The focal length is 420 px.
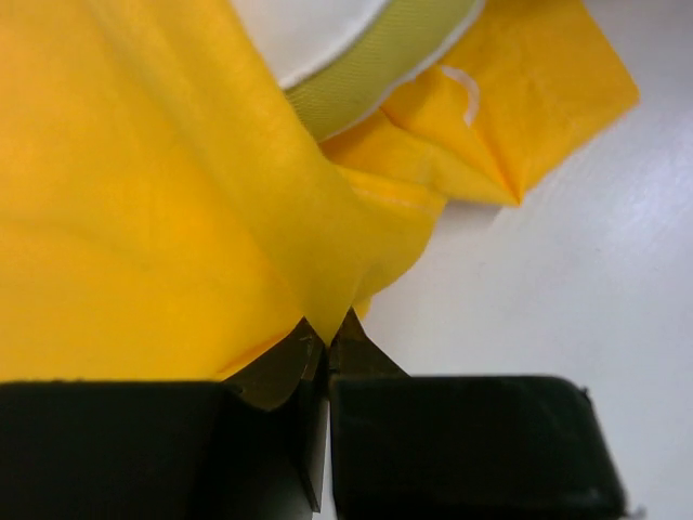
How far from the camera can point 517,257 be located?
0.253 metres

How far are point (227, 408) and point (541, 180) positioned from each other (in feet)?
0.799

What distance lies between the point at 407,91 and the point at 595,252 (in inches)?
5.76

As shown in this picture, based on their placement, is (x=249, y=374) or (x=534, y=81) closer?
(x=249, y=374)

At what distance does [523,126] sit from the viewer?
0.217 metres

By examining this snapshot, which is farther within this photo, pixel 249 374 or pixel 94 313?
pixel 94 313

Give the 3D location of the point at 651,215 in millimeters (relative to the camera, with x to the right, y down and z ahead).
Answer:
(173, -29, 240)

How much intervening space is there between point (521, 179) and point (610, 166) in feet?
0.192

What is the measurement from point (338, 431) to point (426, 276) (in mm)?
235

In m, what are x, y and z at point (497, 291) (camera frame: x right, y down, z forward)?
(0.091, 0.016, 0.259)

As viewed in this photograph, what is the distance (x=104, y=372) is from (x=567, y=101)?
0.299 m

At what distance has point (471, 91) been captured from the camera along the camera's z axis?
214mm

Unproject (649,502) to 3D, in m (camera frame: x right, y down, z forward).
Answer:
(0.199, 0.156, 0.277)

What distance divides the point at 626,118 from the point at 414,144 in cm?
12.7

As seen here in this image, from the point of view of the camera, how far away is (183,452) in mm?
32

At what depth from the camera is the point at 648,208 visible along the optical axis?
23.9 centimetres

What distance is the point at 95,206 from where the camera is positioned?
0.221 meters

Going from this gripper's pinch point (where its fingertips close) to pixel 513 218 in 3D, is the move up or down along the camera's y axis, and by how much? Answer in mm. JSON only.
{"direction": "up", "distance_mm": 44}

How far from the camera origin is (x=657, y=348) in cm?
25.6

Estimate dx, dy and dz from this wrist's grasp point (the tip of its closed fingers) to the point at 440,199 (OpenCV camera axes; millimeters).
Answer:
(51, -49, 62)

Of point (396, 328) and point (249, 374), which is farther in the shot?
point (396, 328)

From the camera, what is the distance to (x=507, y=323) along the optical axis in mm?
263

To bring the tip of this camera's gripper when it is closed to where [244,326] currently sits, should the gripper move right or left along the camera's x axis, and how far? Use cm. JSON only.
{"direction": "left", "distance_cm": 5.1}

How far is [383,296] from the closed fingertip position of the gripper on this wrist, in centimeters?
12.2

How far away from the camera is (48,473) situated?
0.030 metres
